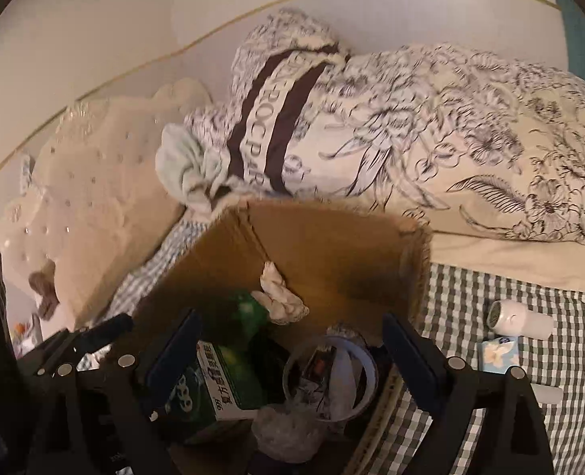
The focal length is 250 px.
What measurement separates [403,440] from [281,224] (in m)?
0.278

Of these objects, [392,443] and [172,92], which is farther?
[172,92]

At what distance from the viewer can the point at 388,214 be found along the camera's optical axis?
201mm

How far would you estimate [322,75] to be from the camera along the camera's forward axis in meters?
0.383

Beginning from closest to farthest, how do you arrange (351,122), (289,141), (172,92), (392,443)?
(392,443), (351,122), (289,141), (172,92)

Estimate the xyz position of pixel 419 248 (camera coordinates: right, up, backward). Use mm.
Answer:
(103, -9, -182)

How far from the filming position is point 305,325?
30.2 cm

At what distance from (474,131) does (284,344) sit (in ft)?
1.322

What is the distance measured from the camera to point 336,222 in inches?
9.19

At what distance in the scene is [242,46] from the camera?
0.590m

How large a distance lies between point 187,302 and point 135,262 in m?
0.328

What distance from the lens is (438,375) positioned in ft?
0.205

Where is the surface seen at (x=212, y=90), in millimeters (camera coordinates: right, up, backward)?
(-517, 953, -1334)

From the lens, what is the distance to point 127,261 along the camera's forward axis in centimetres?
45.7

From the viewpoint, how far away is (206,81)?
4.271ft

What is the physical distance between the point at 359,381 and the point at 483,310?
0.631 ft

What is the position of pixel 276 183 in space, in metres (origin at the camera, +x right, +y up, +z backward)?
(-0.028, 0.095, -0.425)

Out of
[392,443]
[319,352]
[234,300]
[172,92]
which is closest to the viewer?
[392,443]

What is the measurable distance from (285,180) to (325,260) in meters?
0.180

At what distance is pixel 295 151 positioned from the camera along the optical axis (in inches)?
15.01

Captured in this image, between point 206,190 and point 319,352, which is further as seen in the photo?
point 206,190

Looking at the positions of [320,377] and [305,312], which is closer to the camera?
[320,377]

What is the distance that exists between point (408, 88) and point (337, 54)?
0.340 meters
